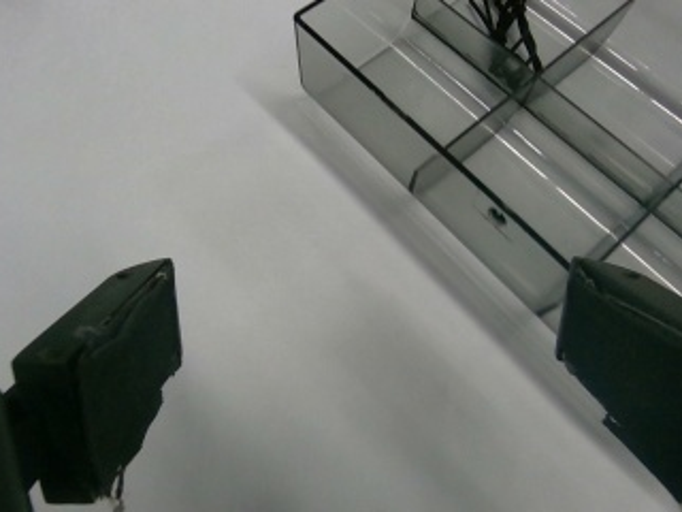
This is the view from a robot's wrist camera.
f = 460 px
the box located at (x=518, y=161)-the surface at (x=295, y=414) closer to camera = surface at (x=295, y=414)
camera depth of the surface at (x=201, y=242) (m) = 0.170
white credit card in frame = False.
the surface at (x=514, y=171) distance from lens (m) = 0.181
